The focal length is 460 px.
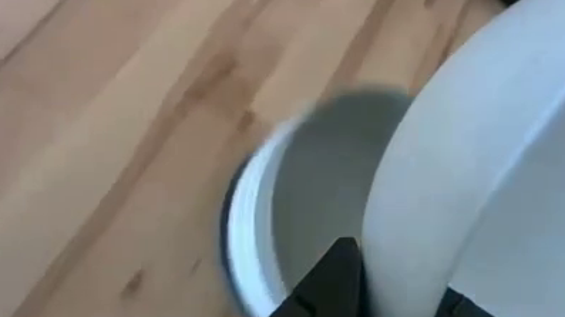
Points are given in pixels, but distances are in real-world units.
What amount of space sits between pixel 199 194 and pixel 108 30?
0.132 meters

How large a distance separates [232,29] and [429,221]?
331 millimetres

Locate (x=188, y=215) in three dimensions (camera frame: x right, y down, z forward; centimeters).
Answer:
(-6.6, 4.1, 33.4)

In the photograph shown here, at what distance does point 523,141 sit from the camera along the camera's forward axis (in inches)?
2.56

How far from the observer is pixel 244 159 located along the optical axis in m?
0.360

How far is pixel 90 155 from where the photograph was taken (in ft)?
1.035

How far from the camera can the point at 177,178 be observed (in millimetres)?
336

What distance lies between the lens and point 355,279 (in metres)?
0.081

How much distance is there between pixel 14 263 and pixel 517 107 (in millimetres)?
299

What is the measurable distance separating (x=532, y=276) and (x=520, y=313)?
11 millimetres

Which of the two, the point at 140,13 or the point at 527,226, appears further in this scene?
the point at 140,13

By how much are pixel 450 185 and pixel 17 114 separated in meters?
0.300

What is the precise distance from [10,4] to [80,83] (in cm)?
6.4

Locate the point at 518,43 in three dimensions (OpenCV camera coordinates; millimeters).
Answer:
(44, -22, 83)

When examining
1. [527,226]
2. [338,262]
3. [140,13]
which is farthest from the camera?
[140,13]

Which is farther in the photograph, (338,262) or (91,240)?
(91,240)

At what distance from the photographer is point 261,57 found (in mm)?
387

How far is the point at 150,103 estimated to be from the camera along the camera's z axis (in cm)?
34.0

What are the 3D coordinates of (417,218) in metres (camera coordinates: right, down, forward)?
(0.025, 0.011, 0.081)

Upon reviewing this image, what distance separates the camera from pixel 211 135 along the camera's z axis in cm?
35.4

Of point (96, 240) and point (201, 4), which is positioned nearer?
point (96, 240)

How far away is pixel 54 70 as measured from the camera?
1.043 ft

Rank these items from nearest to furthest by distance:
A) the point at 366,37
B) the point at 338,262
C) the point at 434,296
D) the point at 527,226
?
the point at 434,296, the point at 338,262, the point at 527,226, the point at 366,37
